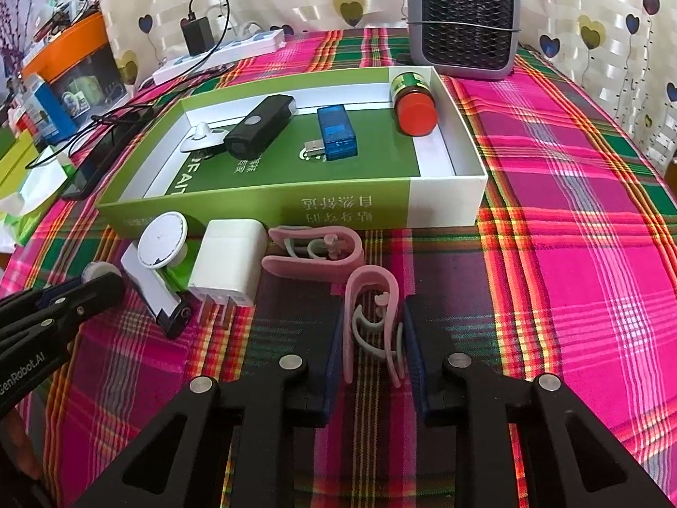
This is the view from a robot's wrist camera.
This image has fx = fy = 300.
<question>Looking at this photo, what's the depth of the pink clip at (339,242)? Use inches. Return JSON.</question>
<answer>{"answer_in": 5.4}</answer>
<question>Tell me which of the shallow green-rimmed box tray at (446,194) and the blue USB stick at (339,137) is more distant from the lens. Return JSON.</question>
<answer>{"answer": "blue USB stick"}</answer>
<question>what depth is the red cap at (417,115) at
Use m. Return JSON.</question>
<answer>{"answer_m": 0.193}</answer>
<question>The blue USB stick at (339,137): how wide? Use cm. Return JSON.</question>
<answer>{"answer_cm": 2.1}</answer>
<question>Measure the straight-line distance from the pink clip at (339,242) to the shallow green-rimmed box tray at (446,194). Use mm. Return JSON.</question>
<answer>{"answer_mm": 54}</answer>
